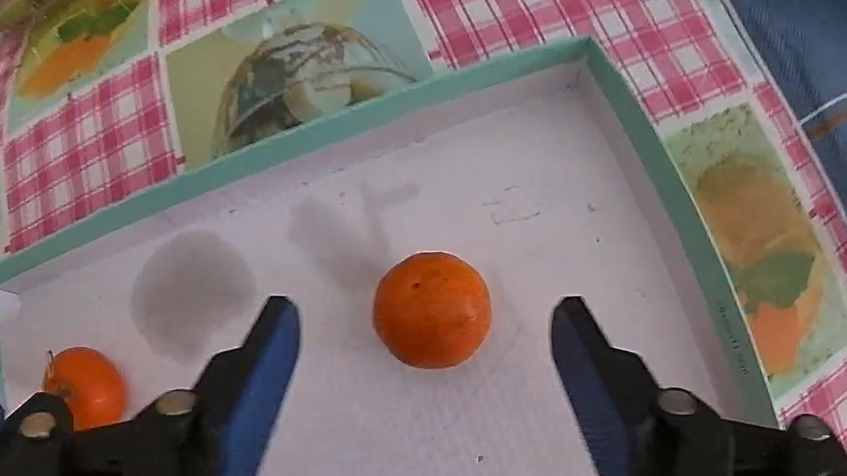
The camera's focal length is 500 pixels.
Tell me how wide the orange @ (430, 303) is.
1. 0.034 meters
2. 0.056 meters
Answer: 1
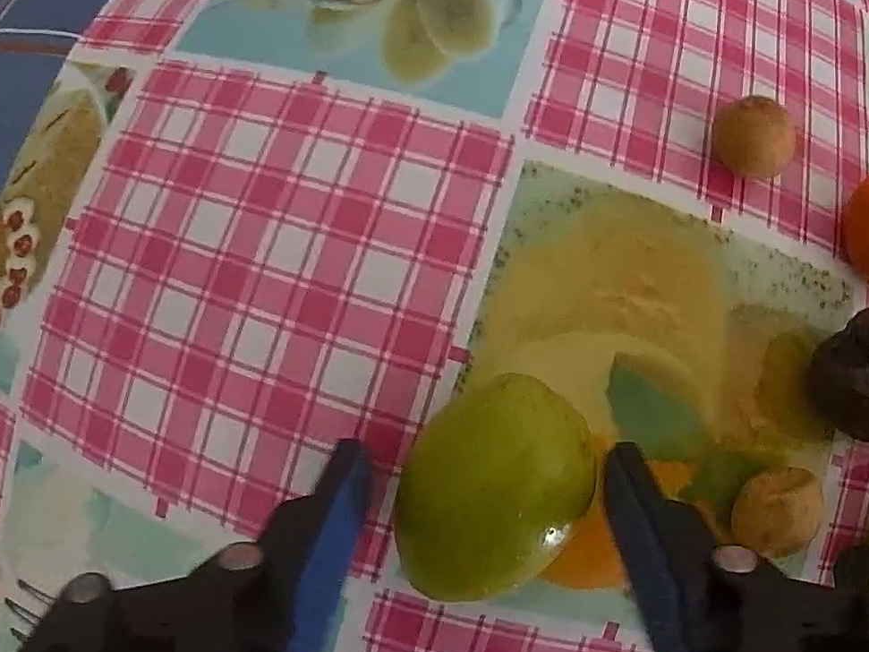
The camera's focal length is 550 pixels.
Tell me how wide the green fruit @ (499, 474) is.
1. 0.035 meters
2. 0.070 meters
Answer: 1
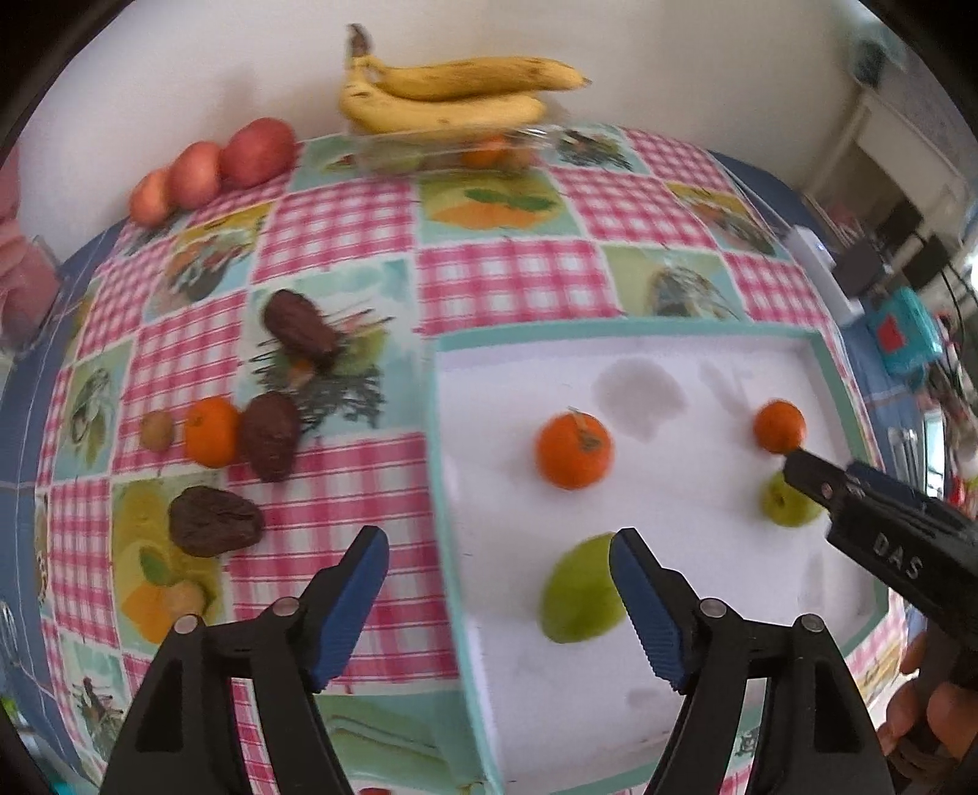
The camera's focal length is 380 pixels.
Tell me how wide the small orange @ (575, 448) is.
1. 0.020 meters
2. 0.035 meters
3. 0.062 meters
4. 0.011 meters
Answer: 2
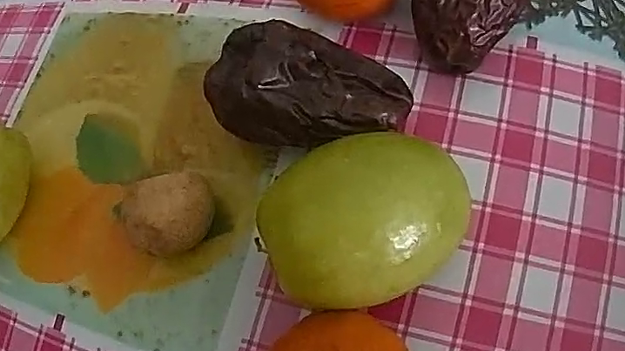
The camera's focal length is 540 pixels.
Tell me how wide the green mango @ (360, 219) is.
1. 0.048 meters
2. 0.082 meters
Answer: 1
